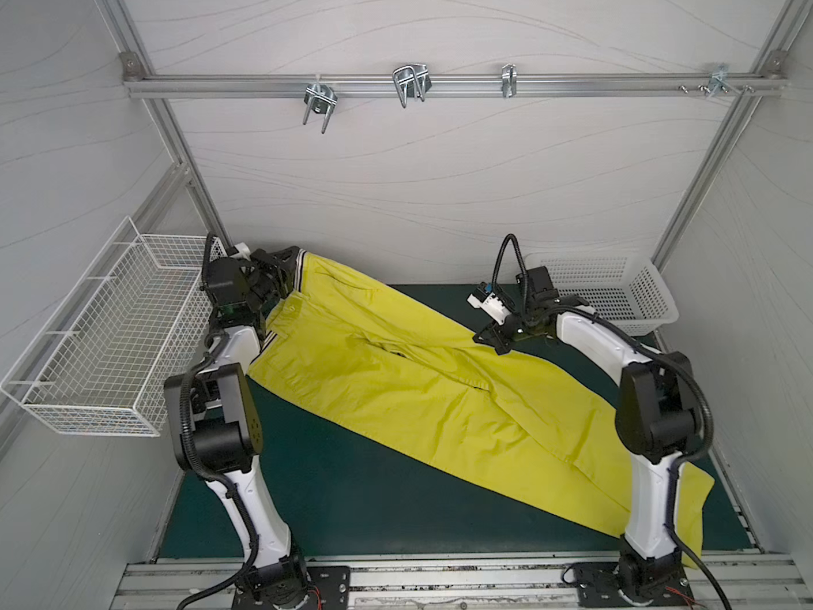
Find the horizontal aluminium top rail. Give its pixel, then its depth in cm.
(684, 81), 79.6 cm
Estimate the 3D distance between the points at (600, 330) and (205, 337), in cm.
64.2
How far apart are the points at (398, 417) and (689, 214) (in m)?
0.87
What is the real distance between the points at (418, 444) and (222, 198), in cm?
79.4
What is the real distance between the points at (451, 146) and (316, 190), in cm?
34.3
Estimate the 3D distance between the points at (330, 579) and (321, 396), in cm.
38.4
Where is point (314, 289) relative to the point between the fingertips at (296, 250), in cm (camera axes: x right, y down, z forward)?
3.2, 8.3, 2.8
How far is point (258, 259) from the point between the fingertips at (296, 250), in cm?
10.9
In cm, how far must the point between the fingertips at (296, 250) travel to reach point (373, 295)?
19.2
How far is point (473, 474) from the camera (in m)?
0.91
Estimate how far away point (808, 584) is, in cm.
76.3
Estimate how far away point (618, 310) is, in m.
1.17
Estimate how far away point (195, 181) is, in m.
0.97
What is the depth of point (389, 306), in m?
0.94
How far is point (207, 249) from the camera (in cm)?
73.6
